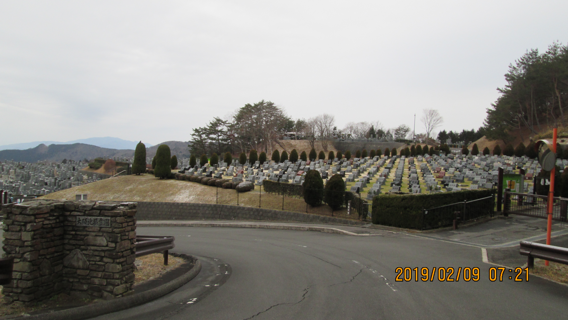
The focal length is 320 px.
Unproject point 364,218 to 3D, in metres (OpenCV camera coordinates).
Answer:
(4.40, 3.21, 17.52)

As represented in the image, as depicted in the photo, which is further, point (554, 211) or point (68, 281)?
point (554, 211)

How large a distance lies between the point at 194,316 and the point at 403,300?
3322 mm

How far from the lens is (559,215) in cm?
1313

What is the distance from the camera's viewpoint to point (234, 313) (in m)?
4.81

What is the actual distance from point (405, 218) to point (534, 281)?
27.0ft

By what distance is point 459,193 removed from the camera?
46.4 ft

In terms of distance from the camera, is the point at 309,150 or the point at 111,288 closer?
the point at 111,288

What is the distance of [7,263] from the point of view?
4625 mm

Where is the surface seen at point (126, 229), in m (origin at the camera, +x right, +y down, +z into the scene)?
(-2.49, 1.09, 5.05)

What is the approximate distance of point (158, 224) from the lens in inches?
811

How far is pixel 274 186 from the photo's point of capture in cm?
2384

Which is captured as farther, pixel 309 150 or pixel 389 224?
pixel 309 150

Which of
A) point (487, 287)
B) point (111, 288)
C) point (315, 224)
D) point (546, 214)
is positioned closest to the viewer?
point (111, 288)

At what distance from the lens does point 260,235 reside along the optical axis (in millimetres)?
14383

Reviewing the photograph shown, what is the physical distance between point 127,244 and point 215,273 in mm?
2511

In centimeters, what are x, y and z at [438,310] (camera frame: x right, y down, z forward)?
(234, 228, 485)

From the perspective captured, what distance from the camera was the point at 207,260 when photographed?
28.2ft

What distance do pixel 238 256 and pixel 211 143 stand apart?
66539mm

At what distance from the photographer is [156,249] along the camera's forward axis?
21.9 feet

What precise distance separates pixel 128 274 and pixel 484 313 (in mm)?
5529

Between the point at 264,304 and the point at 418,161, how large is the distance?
4288 cm

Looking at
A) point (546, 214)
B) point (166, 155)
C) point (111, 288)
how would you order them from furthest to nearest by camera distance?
point (166, 155)
point (546, 214)
point (111, 288)
